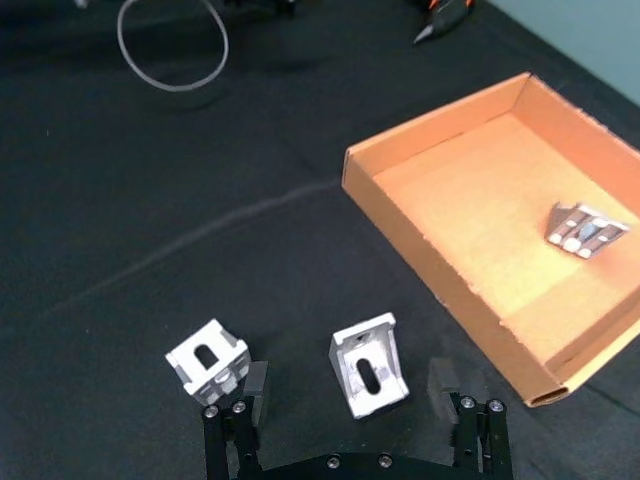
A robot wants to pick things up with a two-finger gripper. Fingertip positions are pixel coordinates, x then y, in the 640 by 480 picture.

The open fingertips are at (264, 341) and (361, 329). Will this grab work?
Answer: No

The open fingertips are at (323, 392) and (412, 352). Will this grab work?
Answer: Yes

